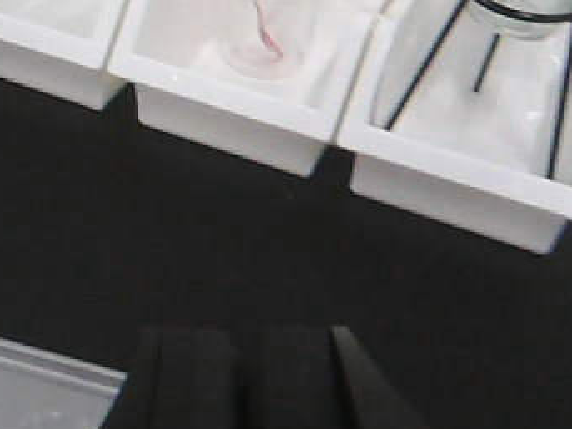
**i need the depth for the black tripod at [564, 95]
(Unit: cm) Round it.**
55 cm

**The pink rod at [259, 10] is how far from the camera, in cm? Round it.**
62 cm

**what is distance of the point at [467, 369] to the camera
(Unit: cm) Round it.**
46 cm

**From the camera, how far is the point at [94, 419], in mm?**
404 mm

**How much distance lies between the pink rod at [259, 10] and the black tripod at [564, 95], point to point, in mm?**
226 mm

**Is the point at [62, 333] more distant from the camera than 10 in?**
Yes

